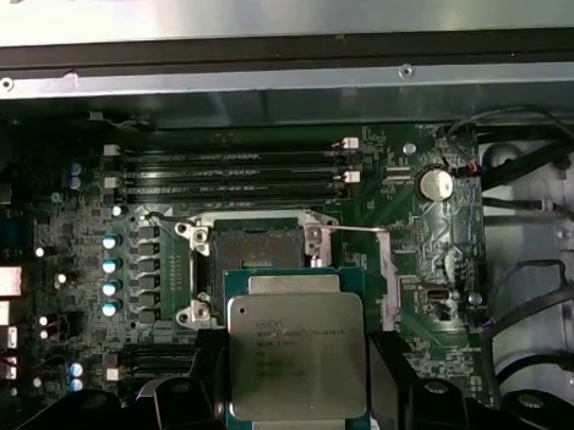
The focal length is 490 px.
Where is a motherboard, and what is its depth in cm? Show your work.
Pixel: (148, 220)
Edges: (29, 263), (485, 263)
Span in the image = 485 - 29 = 456 px
Real span ≈ 28.4 cm
Depth = focal length · real span / span in the image = 490 · 28.4 / 456 = 30.5 cm
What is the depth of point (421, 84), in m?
0.164
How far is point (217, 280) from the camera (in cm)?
30.1
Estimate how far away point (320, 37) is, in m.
0.165
